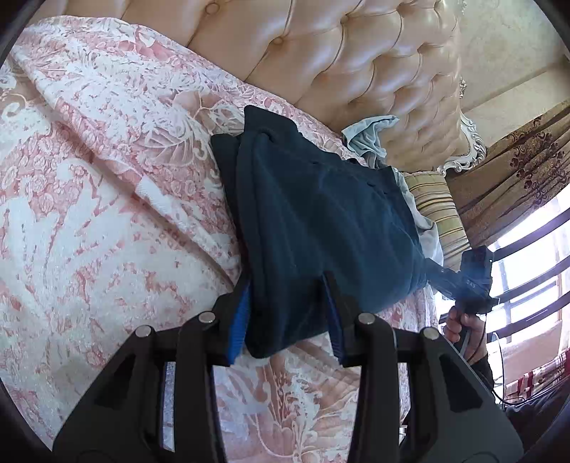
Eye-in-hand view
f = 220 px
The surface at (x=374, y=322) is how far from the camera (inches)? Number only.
3.0
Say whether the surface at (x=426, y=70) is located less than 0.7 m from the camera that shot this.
yes
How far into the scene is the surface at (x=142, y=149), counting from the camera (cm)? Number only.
11.8
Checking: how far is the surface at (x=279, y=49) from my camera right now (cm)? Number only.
30.5
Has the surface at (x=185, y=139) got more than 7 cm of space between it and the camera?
yes
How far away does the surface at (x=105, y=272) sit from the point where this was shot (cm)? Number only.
7.7
